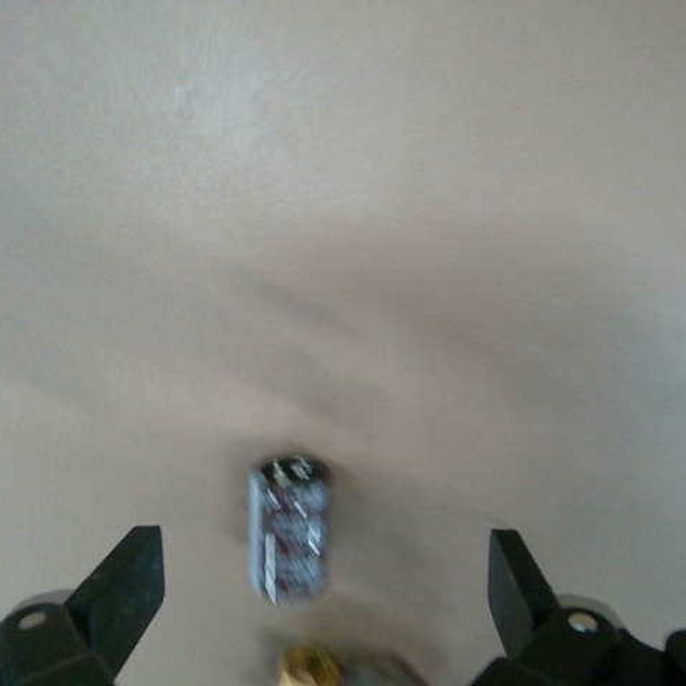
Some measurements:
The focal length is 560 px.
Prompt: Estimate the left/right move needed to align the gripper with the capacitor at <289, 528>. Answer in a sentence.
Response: With respect to the gripper tips, the lateral displacement of the capacitor at <289, 528> is 1.6 cm left.

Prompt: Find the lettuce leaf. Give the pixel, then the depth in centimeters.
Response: I'd need a view that shows the lettuce leaf, and this one doesn't.

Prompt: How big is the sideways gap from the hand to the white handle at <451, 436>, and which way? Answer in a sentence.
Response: I don't see a white handle.

